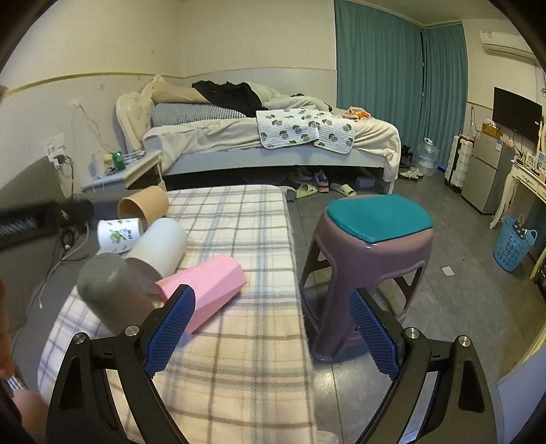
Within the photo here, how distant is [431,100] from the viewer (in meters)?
2.139

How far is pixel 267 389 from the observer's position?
0.160 metres

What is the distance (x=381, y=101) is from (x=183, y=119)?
276.7cm

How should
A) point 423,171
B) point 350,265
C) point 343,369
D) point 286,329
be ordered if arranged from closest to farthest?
point 286,329, point 350,265, point 343,369, point 423,171

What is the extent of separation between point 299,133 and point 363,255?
1130 millimetres

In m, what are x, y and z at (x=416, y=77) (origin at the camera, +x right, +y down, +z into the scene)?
(2.305, -2.432, 2.091)

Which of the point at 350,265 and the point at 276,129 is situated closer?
the point at 350,265

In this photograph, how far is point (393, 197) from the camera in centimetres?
56.6

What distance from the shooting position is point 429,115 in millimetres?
2309

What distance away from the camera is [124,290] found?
0.163 m

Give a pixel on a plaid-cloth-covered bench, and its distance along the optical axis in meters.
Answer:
(239, 342), 0.206 meters

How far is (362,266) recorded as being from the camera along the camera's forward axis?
42.6 centimetres

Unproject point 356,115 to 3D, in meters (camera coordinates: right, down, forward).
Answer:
(0.668, -0.910, 1.404)

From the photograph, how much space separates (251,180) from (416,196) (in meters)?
1.526

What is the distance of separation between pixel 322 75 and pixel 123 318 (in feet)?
10.269

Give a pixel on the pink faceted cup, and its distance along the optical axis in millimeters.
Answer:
(205, 290), 205 millimeters

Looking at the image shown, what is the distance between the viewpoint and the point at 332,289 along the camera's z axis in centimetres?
49.9

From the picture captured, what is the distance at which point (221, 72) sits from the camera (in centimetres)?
215.7

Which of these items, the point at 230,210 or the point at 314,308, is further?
the point at 314,308
